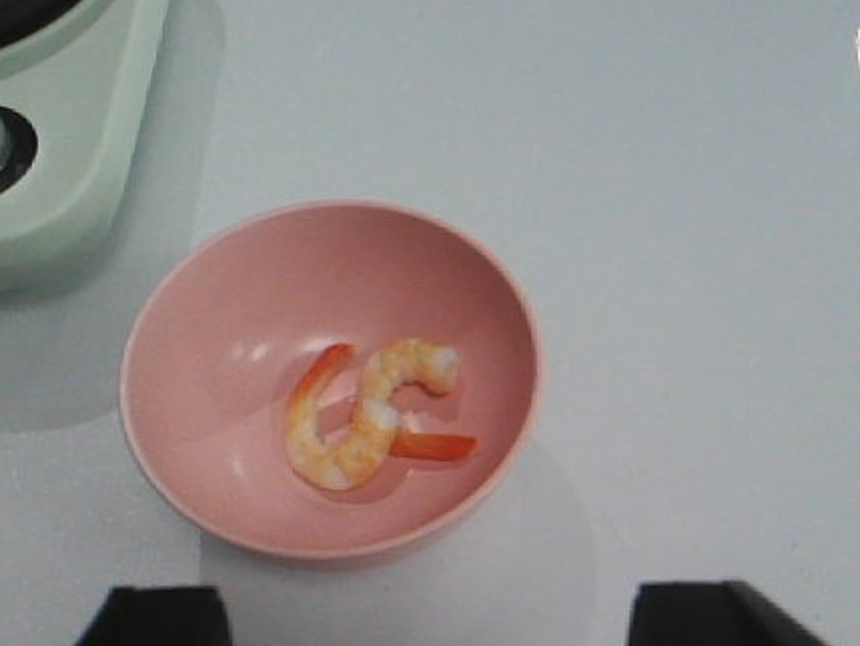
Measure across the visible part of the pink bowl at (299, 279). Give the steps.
Actual span ≈ 13.1 cm
Edge pixels: (121, 382), (538, 382)
Span in pixels = 538 − 121 = 417 px
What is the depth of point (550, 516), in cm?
35.0
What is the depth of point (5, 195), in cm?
35.4
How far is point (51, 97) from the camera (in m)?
0.379
